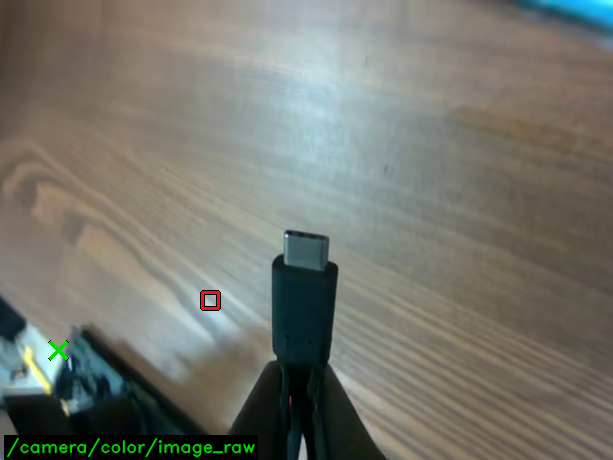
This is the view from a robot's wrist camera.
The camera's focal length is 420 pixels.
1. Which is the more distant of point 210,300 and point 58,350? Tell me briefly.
Point 58,350 is further.
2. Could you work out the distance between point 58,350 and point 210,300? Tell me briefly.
That's roughly 275 mm.
